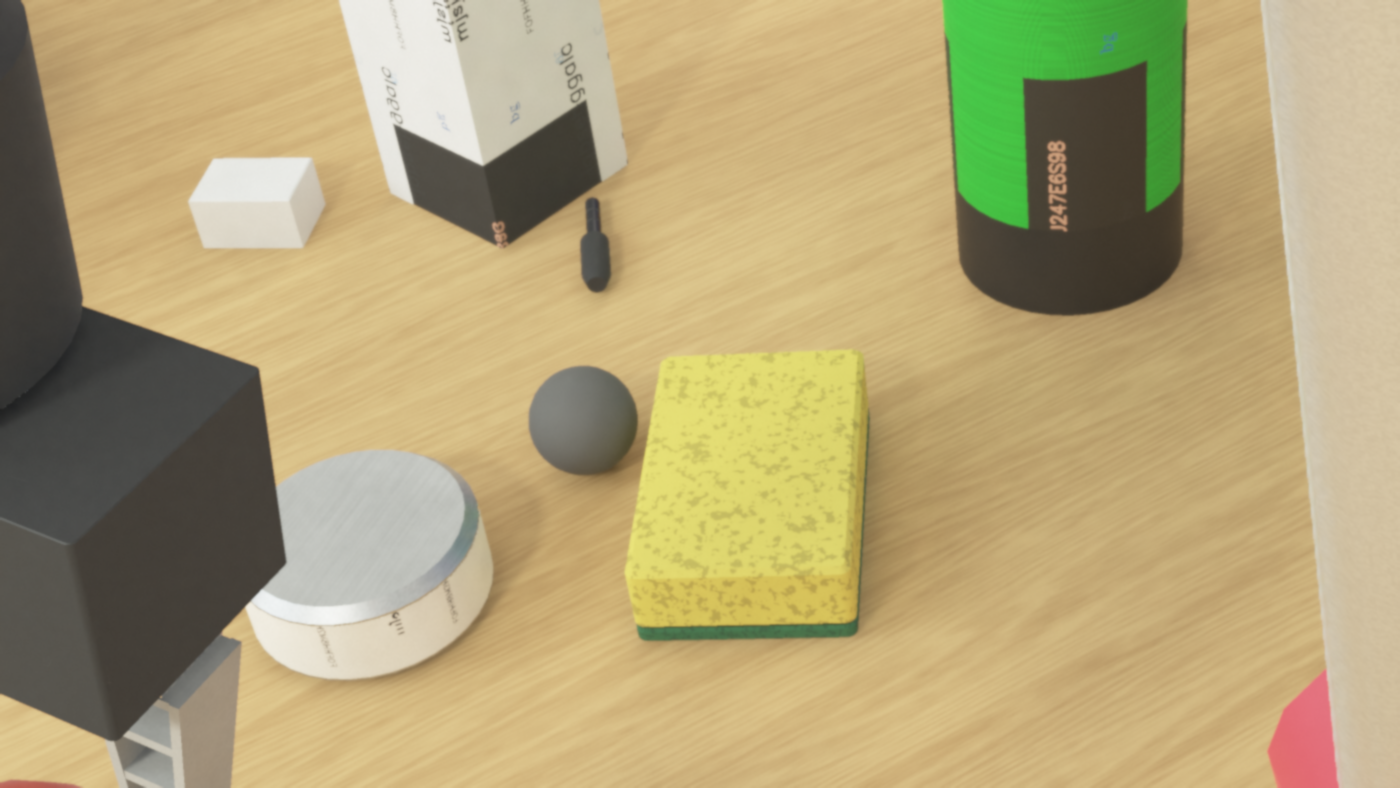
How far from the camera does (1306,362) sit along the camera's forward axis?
36.4cm

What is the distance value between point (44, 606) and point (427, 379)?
53.5 cm

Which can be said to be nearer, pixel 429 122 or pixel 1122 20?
pixel 1122 20

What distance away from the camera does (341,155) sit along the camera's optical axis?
3.203 ft

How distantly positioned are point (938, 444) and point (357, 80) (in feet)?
1.285

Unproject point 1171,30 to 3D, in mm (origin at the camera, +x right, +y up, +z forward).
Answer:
(167, 128, 760)

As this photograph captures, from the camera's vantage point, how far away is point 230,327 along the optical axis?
885mm

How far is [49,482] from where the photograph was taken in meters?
0.307

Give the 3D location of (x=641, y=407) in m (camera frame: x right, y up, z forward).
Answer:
(-0.022, -0.005, 0.812)

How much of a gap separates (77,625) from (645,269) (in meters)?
0.582

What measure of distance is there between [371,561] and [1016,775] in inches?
8.74

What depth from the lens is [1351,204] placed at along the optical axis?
32.9 cm

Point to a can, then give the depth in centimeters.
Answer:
[373, 566], 71.2 centimeters

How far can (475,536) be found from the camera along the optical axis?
28.50 inches

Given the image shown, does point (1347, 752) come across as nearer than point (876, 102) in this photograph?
Yes

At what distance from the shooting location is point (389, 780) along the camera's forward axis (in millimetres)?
686

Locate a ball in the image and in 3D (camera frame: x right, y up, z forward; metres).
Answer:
[583,420], at (-0.041, -0.009, 0.759)

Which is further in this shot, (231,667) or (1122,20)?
(1122,20)

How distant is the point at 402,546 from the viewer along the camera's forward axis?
2.354 feet
